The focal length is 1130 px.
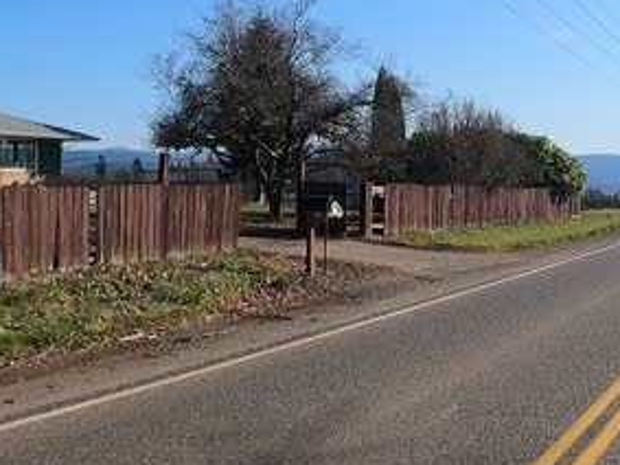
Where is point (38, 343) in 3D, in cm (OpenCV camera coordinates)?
(-284, 116, 1224)

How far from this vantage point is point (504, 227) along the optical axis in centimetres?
4340

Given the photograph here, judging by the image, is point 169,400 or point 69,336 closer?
point 169,400

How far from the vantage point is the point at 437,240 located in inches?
1292

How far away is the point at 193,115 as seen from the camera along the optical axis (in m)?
36.9

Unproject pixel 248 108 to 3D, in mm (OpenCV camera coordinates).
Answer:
(-1881, -3841, 35201)

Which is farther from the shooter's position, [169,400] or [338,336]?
[338,336]

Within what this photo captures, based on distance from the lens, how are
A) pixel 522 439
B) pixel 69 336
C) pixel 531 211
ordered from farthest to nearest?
pixel 531 211 → pixel 69 336 → pixel 522 439

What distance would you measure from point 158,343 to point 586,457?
656cm

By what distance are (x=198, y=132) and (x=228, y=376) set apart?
27.9m

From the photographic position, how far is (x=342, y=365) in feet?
35.3

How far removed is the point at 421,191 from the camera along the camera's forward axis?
36.1 meters

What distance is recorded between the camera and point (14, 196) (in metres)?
16.6

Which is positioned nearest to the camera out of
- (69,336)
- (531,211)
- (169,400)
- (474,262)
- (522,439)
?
(522,439)

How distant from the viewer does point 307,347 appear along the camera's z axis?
11996 mm

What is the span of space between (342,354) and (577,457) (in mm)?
4646

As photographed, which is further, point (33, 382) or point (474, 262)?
point (474, 262)

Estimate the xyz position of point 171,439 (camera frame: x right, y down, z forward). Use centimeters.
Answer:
(-91, 138, 768)

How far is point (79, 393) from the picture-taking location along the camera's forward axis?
9.50m

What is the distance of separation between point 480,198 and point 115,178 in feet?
49.6

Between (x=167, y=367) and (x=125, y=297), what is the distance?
4813 mm

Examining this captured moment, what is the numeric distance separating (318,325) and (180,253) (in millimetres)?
7488

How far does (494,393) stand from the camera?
9205mm
